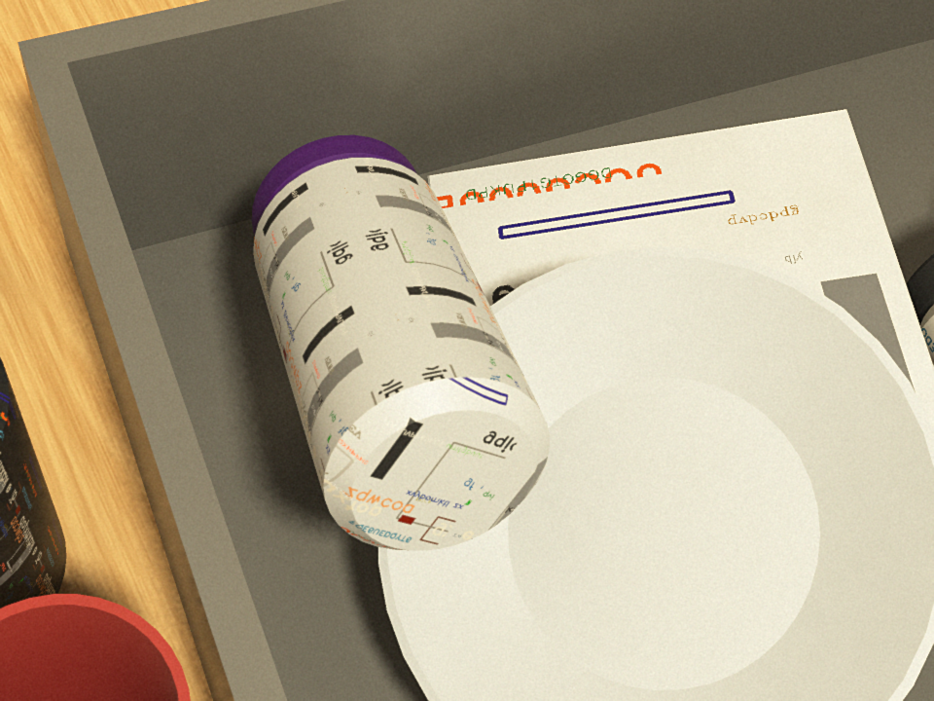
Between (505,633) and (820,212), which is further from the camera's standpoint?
(820,212)

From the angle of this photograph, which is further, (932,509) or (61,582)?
(61,582)

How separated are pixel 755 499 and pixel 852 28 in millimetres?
280

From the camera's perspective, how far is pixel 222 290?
1.835 ft

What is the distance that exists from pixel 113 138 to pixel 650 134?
0.779 ft

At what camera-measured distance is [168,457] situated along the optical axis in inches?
15.66

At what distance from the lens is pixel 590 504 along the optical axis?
45.3cm

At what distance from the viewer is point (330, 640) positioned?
498 mm

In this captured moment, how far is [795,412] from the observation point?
1.443 feet

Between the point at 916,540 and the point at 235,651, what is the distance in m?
0.20

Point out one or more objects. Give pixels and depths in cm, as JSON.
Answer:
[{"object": "jar", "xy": [392, 350], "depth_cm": 37.5}]

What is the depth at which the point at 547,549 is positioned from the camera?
1.489 ft

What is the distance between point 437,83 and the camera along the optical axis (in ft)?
1.79

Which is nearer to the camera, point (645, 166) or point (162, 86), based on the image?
point (162, 86)

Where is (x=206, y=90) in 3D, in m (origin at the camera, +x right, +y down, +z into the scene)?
(-0.090, -0.090, 0.497)

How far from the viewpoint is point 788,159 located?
1.756 ft

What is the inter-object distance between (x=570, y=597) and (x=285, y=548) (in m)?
0.12

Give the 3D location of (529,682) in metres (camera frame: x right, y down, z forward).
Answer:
(0.019, 0.102, 0.440)
